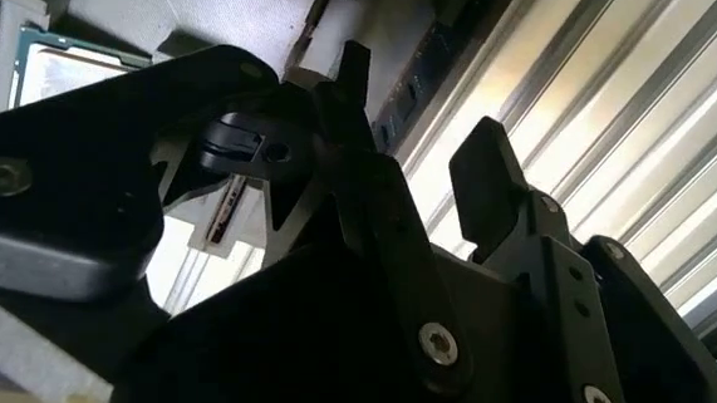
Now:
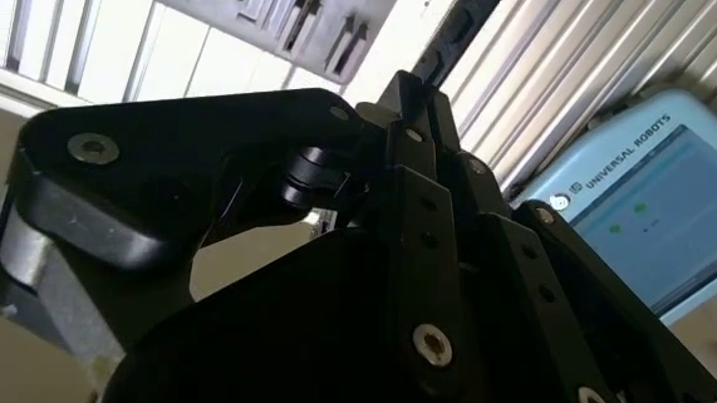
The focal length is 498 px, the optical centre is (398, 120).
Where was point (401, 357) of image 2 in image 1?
on the gripper
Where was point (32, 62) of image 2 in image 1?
out of view
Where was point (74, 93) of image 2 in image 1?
out of view
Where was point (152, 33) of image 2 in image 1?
out of view
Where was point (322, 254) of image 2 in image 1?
on the gripper
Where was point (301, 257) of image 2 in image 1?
on the gripper
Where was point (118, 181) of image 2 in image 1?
on the gripper
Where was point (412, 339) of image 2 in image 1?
on the gripper
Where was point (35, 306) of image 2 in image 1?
on the gripper
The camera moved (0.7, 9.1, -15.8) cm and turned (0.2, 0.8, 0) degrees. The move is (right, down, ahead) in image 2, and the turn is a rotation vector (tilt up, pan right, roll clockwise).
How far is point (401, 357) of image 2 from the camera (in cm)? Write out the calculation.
Same point in image 1: it moves with the camera, so can't triangulate
Depth ≈ 5.8 cm
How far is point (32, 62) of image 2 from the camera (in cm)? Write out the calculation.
Same point in image 1: out of view, so can't triangulate
Depth ≈ 35.6 cm
